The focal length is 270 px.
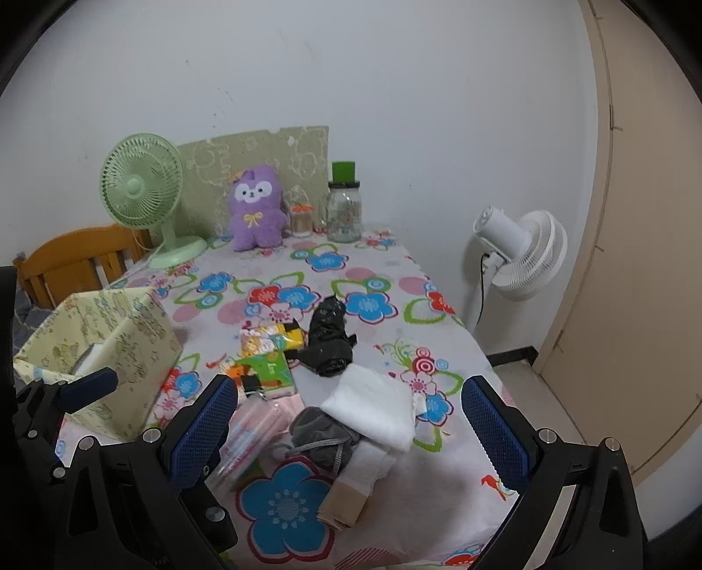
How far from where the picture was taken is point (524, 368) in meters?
1.179

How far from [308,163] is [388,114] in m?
0.251

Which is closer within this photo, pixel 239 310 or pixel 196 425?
pixel 196 425

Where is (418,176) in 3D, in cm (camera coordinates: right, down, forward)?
(19.5, -34.6, 68.1)

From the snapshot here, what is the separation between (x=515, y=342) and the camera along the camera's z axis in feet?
3.680

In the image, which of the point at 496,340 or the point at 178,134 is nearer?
the point at 178,134

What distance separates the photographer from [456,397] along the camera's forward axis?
9.80 inches

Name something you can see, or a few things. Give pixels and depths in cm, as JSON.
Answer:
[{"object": "folded white cloth", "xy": [373, 405], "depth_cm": 17.7}, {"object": "beige sock", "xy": [346, 501], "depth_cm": 15.0}, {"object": "white floor fan", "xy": [518, 250], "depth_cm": 61.9}, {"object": "grey drawstring cloth", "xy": [324, 433], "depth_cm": 18.6}, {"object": "flowered table", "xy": [306, 490], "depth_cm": 17.1}]

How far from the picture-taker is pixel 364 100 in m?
0.554

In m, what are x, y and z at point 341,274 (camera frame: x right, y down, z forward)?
(-0.013, -0.046, 0.476)

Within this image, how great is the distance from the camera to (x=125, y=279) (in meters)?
0.486

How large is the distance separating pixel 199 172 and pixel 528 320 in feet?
4.543

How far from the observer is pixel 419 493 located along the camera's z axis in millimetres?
167

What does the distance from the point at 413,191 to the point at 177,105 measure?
71.5cm

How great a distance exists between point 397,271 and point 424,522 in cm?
40.9

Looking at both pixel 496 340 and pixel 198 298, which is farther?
pixel 496 340

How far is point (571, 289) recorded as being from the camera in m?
0.889

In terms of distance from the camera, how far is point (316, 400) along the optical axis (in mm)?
251
